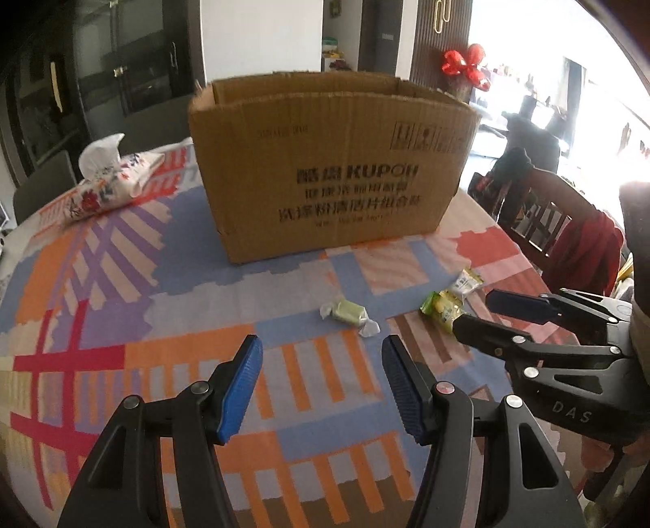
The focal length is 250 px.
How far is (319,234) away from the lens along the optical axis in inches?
8.75

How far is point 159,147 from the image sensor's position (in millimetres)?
474

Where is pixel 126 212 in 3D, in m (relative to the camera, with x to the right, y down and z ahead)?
(-0.298, -0.097, 0.286)

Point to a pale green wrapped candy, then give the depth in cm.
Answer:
(348, 314), 18.8 cm

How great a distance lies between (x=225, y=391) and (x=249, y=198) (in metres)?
0.137

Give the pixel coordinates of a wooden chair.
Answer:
(560,191)

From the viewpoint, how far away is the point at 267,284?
21.4cm

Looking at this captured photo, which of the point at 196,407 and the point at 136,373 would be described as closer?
the point at 196,407

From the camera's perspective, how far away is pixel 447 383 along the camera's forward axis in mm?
74

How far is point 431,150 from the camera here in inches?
6.70

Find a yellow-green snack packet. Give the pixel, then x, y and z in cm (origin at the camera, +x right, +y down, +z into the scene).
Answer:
(442, 311), at (9.8, 2.9, 18.6)

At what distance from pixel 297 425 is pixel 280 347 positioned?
59mm

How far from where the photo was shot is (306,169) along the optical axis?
0.163 metres

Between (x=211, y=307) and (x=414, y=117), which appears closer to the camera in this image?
(x=414, y=117)

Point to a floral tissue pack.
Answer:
[110,179]

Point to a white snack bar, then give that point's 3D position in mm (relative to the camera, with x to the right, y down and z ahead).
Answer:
(467,282), at (139, 7, 210)

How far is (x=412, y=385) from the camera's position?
77 millimetres

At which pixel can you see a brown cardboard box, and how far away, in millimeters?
(333,171), 169 millimeters

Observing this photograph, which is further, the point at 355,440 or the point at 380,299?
the point at 380,299

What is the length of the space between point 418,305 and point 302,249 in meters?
0.117

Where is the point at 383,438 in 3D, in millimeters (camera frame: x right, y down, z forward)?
(41, 109, 138)

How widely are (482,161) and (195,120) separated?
3.086 metres

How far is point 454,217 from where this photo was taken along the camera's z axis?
11.34 inches
